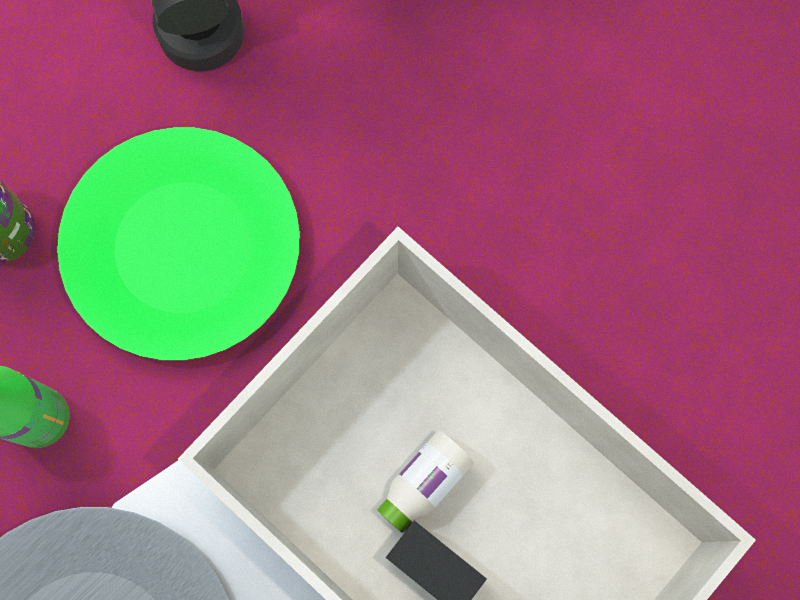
In camera coordinates, the box at (435, 565) has a depth of 95.2 cm.
The bottle at (425, 481) appears at a camera distance of 98.0 cm.
The camera's distance to the plate at (178, 243) comes out to 106.9 cm.
From where the picture was taken, the surface at (169, 361) is about 104.8 cm away.
From the viewpoint of this photo, the surface at (221, 221) is 107.4 cm away.
